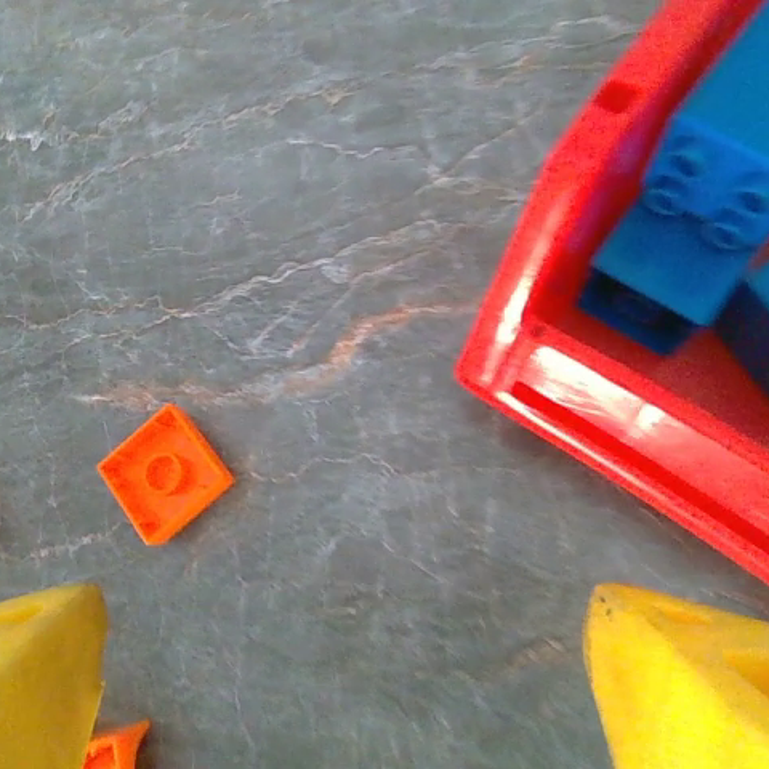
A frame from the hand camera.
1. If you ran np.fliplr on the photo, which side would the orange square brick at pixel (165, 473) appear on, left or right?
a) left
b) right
b
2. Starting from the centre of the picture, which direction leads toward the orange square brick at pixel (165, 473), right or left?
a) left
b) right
a
